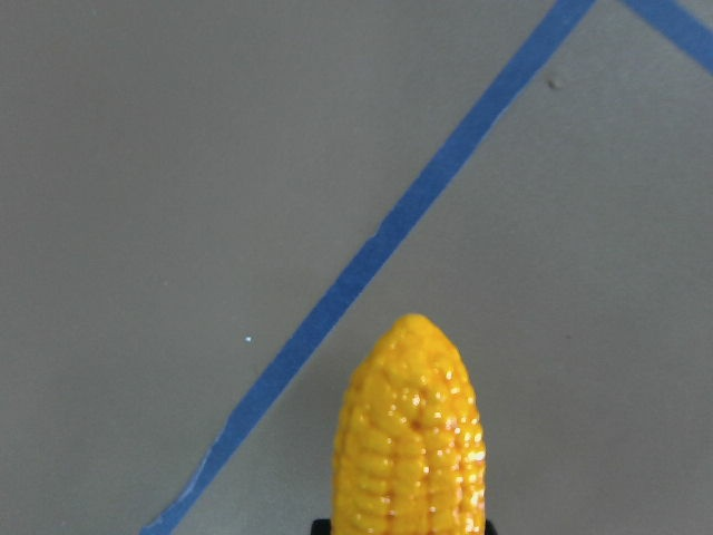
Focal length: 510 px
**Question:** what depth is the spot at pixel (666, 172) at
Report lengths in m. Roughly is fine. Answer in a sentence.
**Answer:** It's roughly 0.18m from the lens.

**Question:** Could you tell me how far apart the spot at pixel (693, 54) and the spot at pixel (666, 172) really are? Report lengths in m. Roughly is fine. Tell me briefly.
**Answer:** About 0.04m apart.

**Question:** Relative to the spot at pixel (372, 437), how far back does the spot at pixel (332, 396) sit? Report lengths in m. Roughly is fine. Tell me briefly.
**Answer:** 0.06m more distance.

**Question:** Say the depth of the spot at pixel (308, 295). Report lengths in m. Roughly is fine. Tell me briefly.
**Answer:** Maybe 0.20m.

